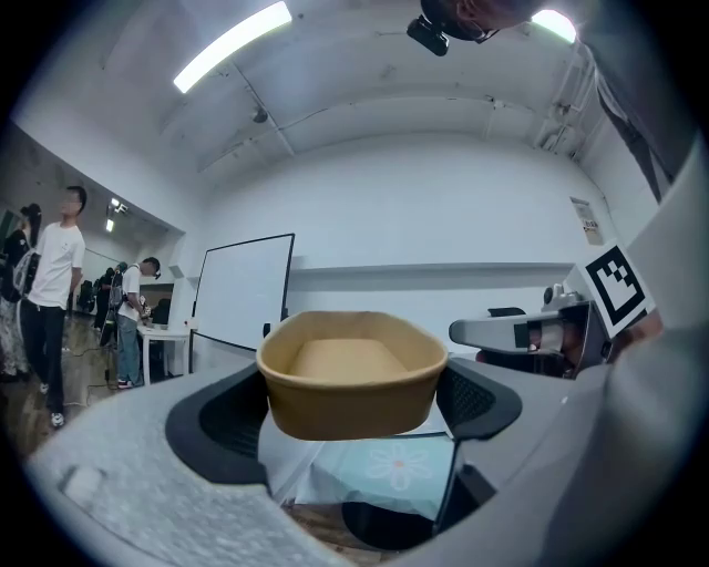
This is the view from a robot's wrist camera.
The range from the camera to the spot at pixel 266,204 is 170.0 cm.
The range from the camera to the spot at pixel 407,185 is 134.7 cm.
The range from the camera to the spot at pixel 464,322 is 14.9 cm.
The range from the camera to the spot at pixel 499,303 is 105.4 cm.
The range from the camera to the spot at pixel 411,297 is 122.8 cm.
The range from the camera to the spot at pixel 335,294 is 136.9 cm.
